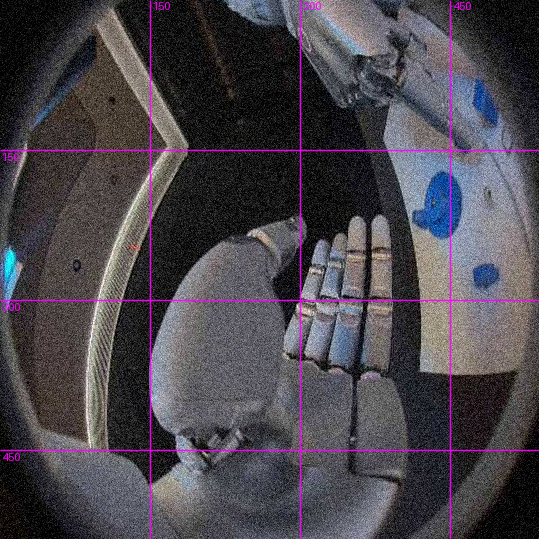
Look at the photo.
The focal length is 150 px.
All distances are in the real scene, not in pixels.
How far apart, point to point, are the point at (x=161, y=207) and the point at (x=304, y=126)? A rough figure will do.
That's roughly 119 centimetres.
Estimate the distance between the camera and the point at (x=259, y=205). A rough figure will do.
Maybe 74 centimetres.
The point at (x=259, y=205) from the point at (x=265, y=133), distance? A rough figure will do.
About 62 centimetres.
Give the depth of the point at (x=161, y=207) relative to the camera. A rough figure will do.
I'd estimate 96 centimetres.
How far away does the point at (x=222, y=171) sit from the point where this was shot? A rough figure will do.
About 93 centimetres.
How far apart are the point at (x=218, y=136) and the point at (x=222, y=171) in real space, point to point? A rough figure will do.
They're about 54 centimetres apart.
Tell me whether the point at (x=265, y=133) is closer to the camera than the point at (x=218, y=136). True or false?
true
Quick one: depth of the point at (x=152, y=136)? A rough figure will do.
It's roughly 89 centimetres from the lens.
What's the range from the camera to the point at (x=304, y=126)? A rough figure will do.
Close to 92 centimetres.
